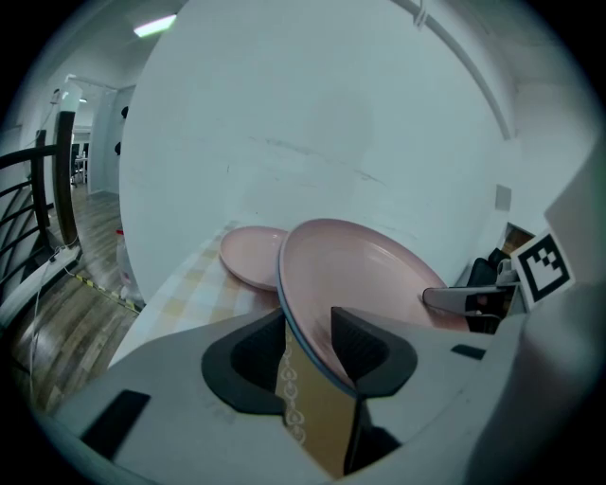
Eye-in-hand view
<question>Looking at this photo, what's the depth of the held plate at (370, 269)? Roughly is fine.</question>
<answer>0.19 m.</answer>
<question>How far away does the spot at pixel (291, 111) sit from the point where this was shot? Roughly is fine.</question>
<answer>0.35 m.</answer>
<question>The spot at pixel (284, 196) from the held plate at (370, 269), distance? Roughly is fine.</question>
<answer>0.36 m.</answer>
<question>Roughly how far is the spot at pixel (290, 370) from the spot at pixel (207, 224) in the actual scene? Roughly is fine.</question>
<answer>0.51 m.</answer>
<question>Camera-wise, the spot at pixel (315, 283) or the spot at pixel (207, 224), which is closer?</question>
<answer>The spot at pixel (315, 283).</answer>
<question>Between the spot at pixel (315, 283) and the spot at pixel (395, 162), how far is it? Roughly is fine.</question>
<answer>0.56 m.</answer>
<question>Where along the depth axis is the spot at pixel (262, 128), counting from the camera? Roughly is fine.</question>
<answer>0.36 m.</answer>
<question>How far off is the spot at pixel (284, 196) from whoever took this picture? Roughly is fine.</question>
<answer>0.46 m.</answer>
